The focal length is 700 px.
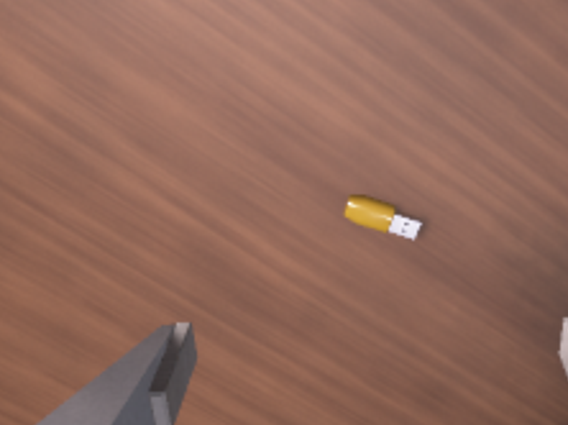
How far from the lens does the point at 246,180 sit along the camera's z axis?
296mm

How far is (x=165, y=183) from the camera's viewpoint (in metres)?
0.302

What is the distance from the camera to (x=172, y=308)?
32.9cm

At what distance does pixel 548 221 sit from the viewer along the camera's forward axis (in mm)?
285

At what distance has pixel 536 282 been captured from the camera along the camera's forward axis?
0.298m

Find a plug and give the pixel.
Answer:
(379, 216)

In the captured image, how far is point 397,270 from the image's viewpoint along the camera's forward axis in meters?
0.305

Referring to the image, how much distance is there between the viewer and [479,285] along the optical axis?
30.2cm
